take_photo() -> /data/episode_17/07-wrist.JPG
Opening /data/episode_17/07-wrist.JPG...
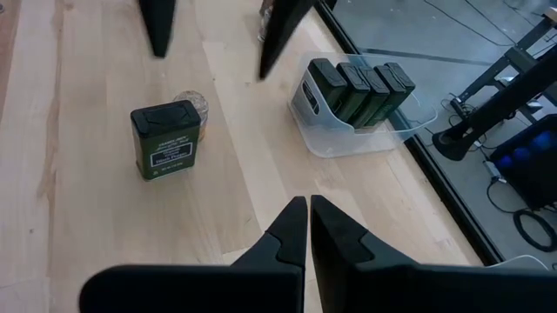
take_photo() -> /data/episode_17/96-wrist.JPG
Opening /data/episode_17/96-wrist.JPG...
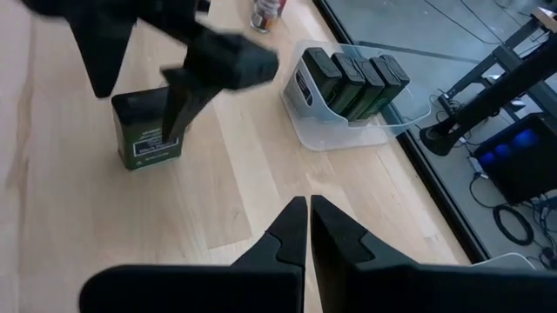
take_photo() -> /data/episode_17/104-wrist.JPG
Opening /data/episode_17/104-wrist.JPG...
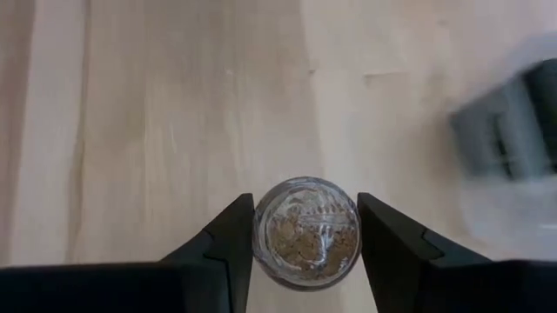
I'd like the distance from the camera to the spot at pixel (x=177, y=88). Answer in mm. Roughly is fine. 237
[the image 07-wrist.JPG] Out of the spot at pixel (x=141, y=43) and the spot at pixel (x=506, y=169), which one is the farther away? spot at pixel (x=506, y=169)
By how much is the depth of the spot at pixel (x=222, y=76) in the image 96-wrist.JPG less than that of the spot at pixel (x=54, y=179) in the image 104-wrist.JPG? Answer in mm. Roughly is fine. 60
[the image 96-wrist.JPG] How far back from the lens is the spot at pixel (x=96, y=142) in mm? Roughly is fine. 287
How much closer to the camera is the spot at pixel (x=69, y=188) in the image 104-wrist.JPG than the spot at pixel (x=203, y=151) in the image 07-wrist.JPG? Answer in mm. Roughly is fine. 135
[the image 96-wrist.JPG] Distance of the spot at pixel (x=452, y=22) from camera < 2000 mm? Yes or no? no
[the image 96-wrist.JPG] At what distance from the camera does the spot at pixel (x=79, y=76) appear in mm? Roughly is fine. 320
